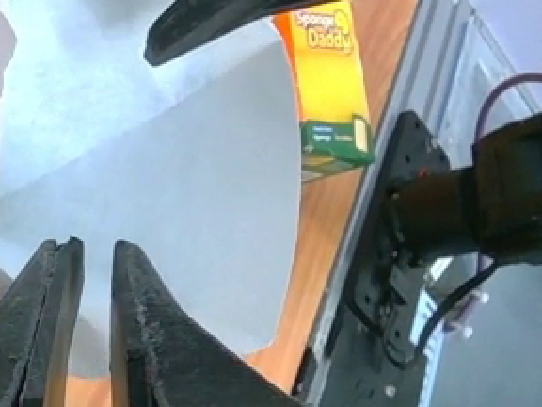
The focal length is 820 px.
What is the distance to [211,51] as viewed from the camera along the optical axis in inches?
7.44

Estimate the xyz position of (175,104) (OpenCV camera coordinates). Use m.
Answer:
(-0.021, -0.022, 0.180)

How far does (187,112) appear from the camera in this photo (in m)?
0.182

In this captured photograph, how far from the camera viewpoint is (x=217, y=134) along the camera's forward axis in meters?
0.187

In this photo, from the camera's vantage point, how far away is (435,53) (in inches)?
31.12

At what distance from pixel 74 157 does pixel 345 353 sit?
1.443ft

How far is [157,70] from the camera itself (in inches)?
6.93

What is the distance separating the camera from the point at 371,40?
0.706 meters

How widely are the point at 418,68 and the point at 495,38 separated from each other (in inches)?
7.09

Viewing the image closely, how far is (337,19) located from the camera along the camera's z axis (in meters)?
0.534

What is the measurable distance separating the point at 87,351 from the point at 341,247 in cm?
46.4

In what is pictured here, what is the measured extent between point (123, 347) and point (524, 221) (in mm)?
497

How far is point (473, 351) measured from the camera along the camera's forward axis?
28.09 inches

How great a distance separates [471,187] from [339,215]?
0.091 meters

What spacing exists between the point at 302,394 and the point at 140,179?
389 millimetres

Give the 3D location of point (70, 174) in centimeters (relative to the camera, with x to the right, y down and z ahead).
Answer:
(-3.9, -0.6, 15.6)

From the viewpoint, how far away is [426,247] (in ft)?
2.084

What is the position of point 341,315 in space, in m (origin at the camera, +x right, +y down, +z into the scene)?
(0.045, 0.076, 0.580)
